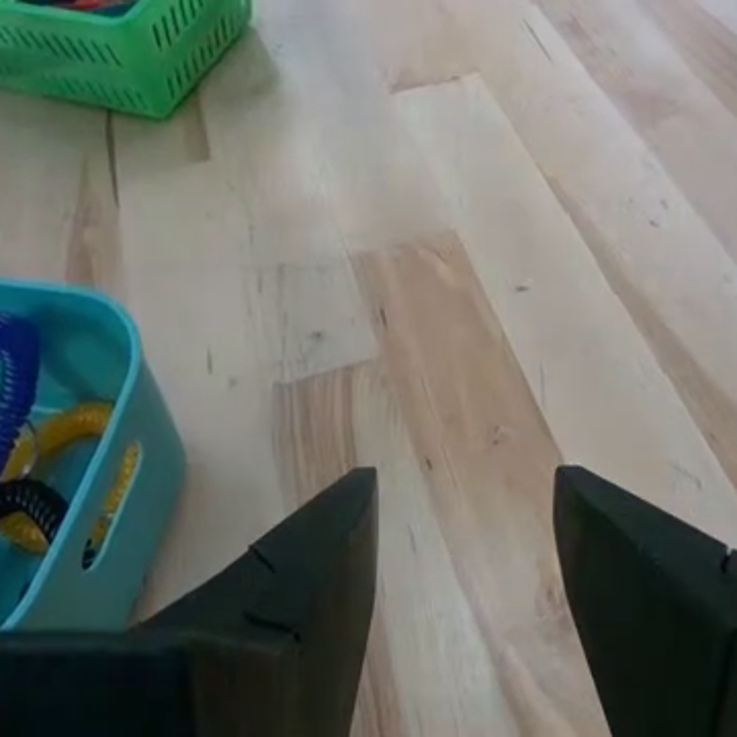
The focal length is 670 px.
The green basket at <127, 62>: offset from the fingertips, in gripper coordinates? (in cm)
13.0 cm left, 8.5 cm up and 21.1 cm forward.
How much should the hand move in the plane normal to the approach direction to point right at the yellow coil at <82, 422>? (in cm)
11.6 cm left and 3.2 cm down.
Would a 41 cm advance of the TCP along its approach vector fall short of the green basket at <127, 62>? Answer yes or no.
No.
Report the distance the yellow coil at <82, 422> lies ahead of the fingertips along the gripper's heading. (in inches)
Roughly 3.9 in.
